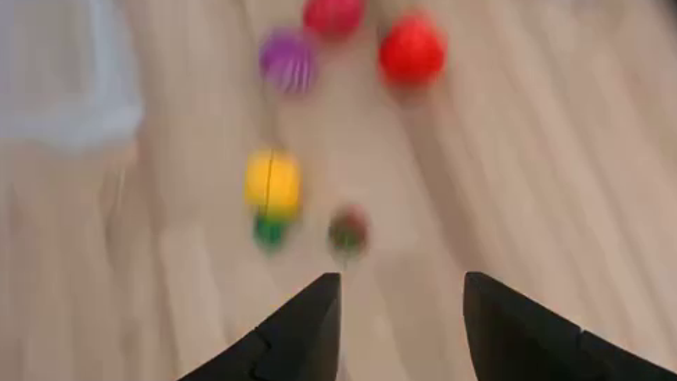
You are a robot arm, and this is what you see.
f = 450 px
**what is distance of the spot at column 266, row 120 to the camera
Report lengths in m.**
0.444

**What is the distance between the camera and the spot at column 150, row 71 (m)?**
0.480

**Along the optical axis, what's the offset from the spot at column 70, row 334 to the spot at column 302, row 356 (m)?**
-0.345

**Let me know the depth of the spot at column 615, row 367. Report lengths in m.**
0.059

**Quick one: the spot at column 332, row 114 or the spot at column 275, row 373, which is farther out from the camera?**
spot at column 332, row 114

